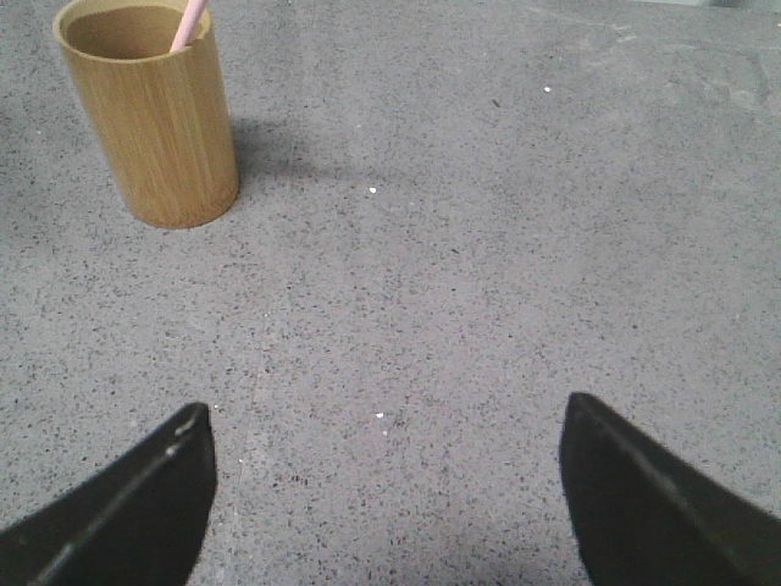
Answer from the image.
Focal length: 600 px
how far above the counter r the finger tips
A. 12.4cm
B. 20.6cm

B

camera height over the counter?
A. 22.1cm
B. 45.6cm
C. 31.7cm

C

